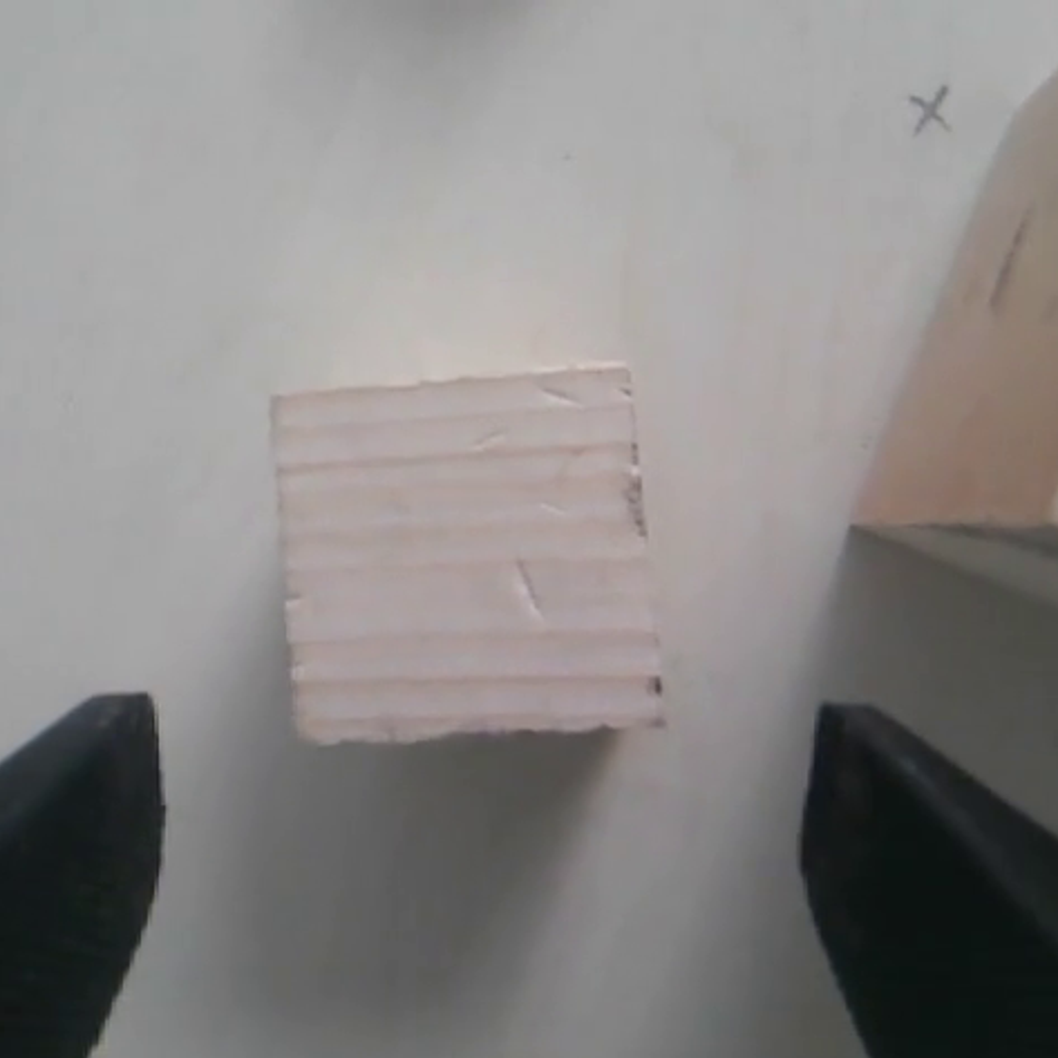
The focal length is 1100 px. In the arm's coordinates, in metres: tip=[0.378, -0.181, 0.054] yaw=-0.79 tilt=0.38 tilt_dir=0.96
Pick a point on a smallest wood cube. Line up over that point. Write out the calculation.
Smallest wood cube: pixel (466, 524)
Where the gripper would land: (509, 733)
Offset right in the picture ≈ -0.006 m
Offset up in the picture ≈ 0.027 m
Picture right, in the arm's axes = (cos(yaw), sin(yaw)) = (cos(-0.79), sin(-0.79)) = (0.704, -0.710)
Picture up, in the arm's axes = (-sin(yaw), cos(yaw)) = (0.710, 0.704)
Move = offset right · picture right + offset up · picture up = -0.006 · (0.704, -0.710) + 0.027 · (0.710, 0.704) = (0.015, 0.023) m
New position = tip + move = (0.378, -0.181) + (0.015, 0.023) = (0.393, -0.158) m
Length of the move = √(0.015² + 0.023²) = 0.027 m
Lined up to begin with (within 0.02 m)? 0.027 ≥ 0.02, so no
